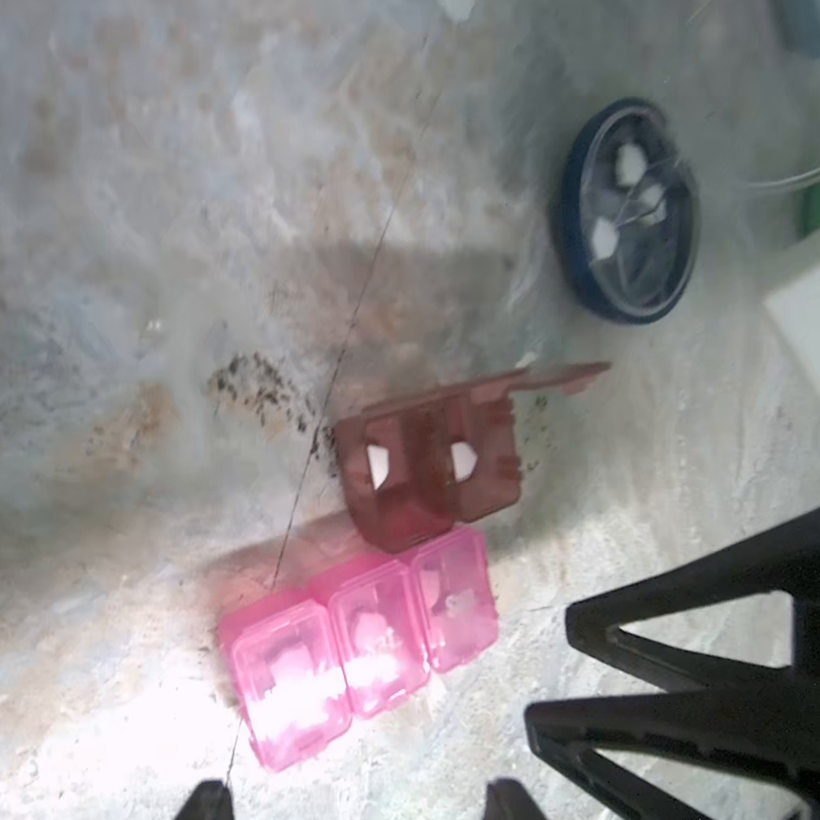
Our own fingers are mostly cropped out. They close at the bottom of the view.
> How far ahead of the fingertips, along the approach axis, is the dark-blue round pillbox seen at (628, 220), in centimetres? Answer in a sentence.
The fingertips would draw even with the dark-blue round pillbox seen at (628, 220) after a forward move of 16.9 cm.
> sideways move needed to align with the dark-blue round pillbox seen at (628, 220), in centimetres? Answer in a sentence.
Lining my fingers up with the dark-blue round pillbox seen at (628, 220) takes a sideways move of 10.5 cm right.
